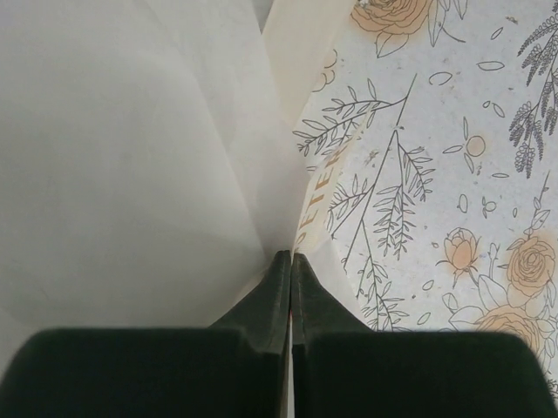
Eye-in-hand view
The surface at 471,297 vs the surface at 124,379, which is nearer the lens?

The surface at 124,379.

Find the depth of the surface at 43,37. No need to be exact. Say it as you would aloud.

Five inches.

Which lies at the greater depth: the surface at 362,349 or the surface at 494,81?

The surface at 494,81.

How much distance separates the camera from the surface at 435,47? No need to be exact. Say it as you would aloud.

Six inches.

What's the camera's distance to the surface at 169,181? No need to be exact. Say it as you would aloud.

Six inches.

